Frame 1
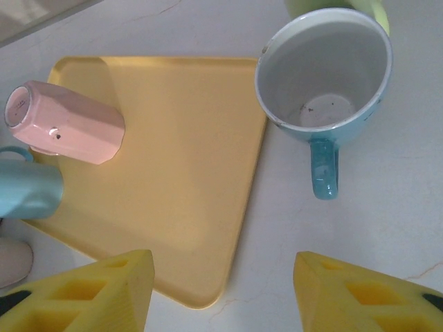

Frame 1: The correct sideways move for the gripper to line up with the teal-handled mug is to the right.
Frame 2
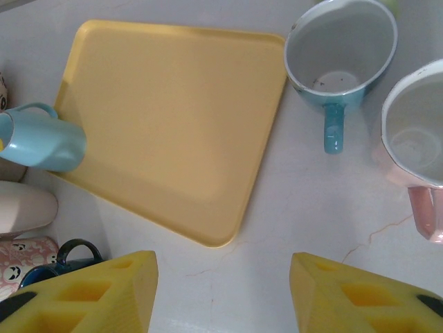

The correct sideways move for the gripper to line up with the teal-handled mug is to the left.
